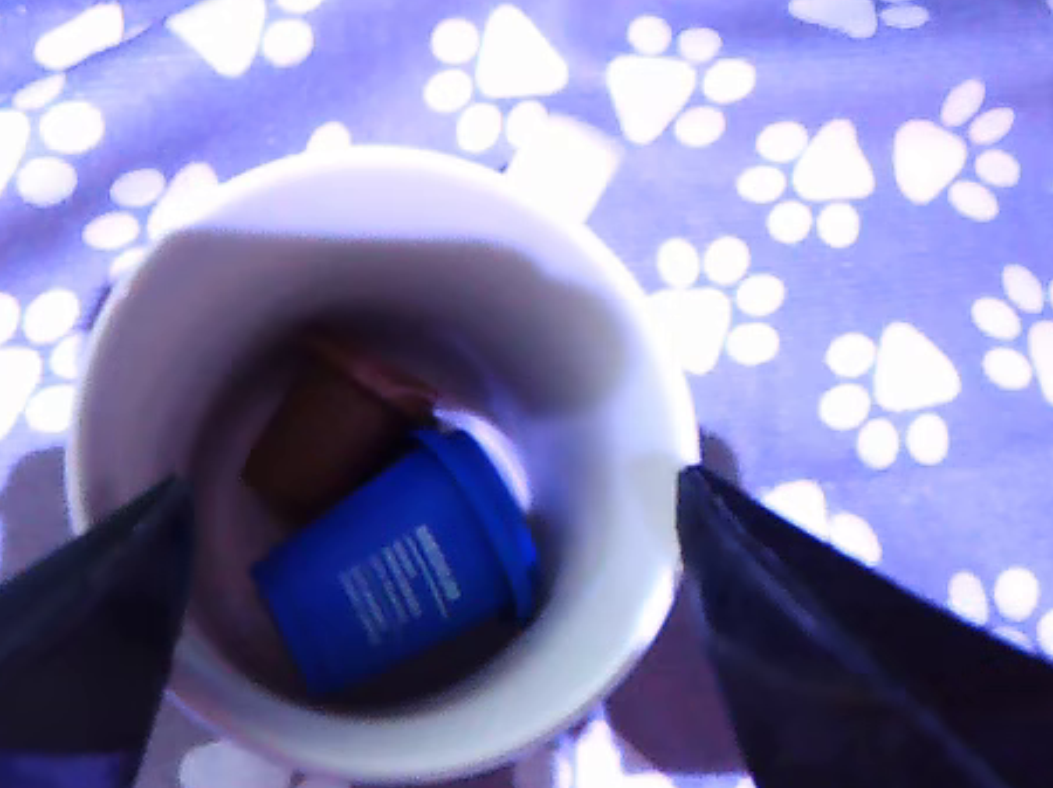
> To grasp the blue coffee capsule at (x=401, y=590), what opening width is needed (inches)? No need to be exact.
Approx. 1 inch
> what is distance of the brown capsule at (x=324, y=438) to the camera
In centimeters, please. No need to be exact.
Approx. 19 centimeters
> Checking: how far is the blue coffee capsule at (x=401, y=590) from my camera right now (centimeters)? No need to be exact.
Approx. 17 centimeters
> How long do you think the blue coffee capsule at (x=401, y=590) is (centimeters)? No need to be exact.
Approx. 4 centimeters
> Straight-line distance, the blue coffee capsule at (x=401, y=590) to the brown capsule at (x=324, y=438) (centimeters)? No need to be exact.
Approx. 3 centimeters
